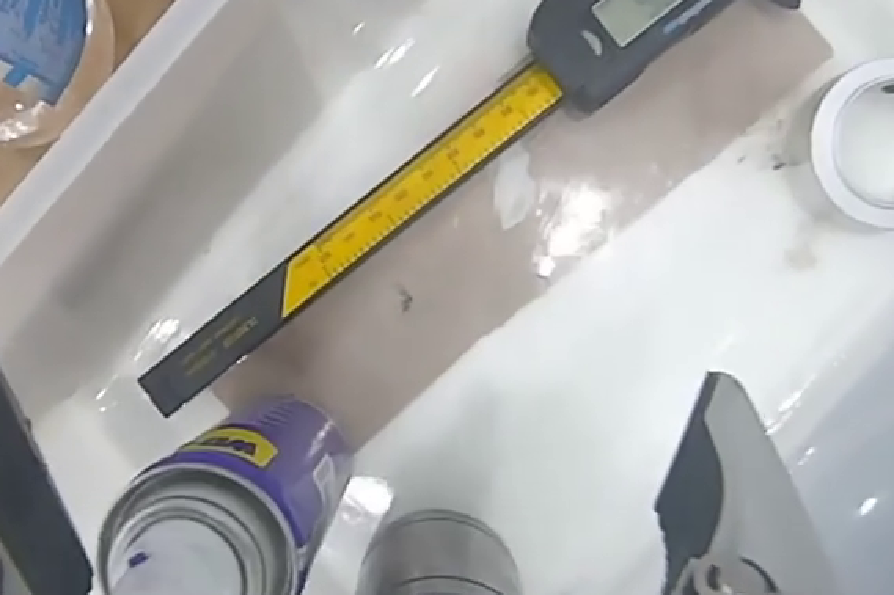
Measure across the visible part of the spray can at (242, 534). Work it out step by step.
True size ≈ 4.1 cm
Edges: (129, 485), (310, 563)
Size in pixels = √((310 - 129)² + (563 - 485)²) = 197 px
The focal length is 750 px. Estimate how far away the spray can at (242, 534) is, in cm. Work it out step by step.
Distance from the camera = focal length · true size / size in pixels = 750 · 4.1 / 197 = 15.6 cm
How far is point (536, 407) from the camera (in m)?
0.238
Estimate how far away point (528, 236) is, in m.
0.234
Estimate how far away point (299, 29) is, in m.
0.193
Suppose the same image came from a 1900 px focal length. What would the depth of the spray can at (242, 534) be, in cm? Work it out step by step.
Distance from the camera = focal length · true size / size in pixels = 1900 · 4.1 / 197 = 39.5 cm
